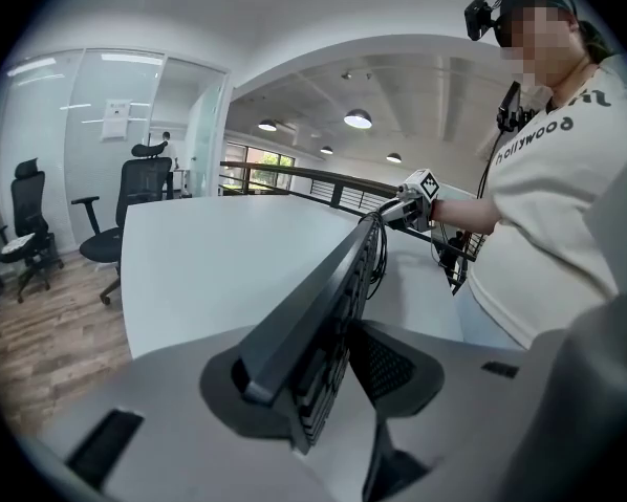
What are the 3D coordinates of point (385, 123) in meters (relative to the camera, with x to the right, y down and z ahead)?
(2.304, -4.180, 4.041)

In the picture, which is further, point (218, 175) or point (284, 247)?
point (218, 175)

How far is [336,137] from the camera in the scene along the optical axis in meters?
5.74

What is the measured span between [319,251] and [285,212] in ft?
1.24

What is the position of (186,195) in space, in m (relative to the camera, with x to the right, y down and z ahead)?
(-2.598, -1.115, 2.664)

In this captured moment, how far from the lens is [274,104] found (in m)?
3.80

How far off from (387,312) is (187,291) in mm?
293

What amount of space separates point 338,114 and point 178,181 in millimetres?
5111

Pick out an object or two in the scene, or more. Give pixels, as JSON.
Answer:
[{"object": "keyboard", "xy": [322, 297]}]

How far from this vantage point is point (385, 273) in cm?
34.1

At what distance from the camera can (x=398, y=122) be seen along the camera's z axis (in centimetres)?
376.9

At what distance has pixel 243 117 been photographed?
378.7 centimetres

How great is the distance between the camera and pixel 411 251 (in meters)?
0.54

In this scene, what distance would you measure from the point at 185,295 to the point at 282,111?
249.26 inches

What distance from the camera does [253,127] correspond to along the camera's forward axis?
164.47 inches

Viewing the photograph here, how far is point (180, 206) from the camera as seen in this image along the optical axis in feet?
1.64

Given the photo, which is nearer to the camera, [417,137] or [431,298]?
[431,298]
